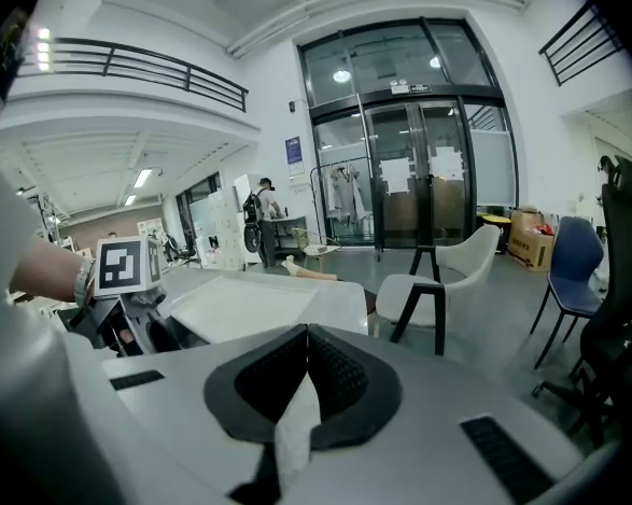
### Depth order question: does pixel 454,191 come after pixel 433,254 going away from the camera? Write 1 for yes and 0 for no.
1

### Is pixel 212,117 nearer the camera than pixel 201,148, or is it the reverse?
The closer one is pixel 212,117.

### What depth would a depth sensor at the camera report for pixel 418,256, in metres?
Close to 0.89 meters.

